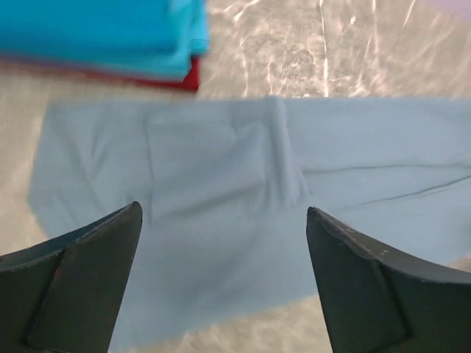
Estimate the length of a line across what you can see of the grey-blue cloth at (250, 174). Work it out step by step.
Actual size ≈ 26.2 cm
Opposite edges: (249, 100), (253, 311)
Apparent size = √((253 - 249)² + (311 - 100)²) = 211 px
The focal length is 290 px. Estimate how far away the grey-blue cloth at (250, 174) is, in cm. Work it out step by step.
Depth = focal length × actual size / apparent size = 290 × 26.2 / 211 = 36.0 cm
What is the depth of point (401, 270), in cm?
7.1
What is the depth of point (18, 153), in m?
0.282
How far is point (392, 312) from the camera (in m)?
0.067
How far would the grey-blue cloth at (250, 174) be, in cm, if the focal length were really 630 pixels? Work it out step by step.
Depth = focal length × actual size / apparent size = 630 × 26.2 / 211 = 78.2 cm
